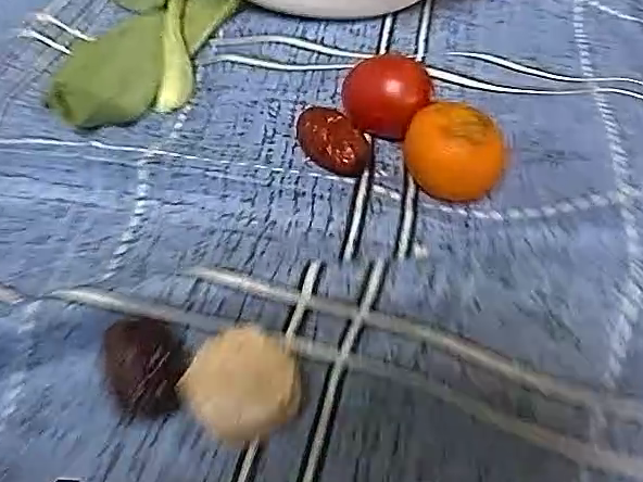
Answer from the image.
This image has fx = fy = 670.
Operator: Looking from the camera, should the label 'the tomato located at column 389, row 97 is on the left of the dark date' be rejected?
Robot: Yes
Operator: Which of the tomato located at column 389, row 97 or the dark date has the larger y coordinate if y increases upward in the image?
Robot: The tomato
Operator: Zoomed in at the top of this image and scrolling down, which of the tomato located at column 389, row 97 or the dark date comes into view first?
Robot: The tomato
Operator: From the camera's view, does putting your hand on the right side of the tomato located at column 389, row 97 and pushing move the tomato located at column 389, row 97 toward the dark date?
Robot: Yes
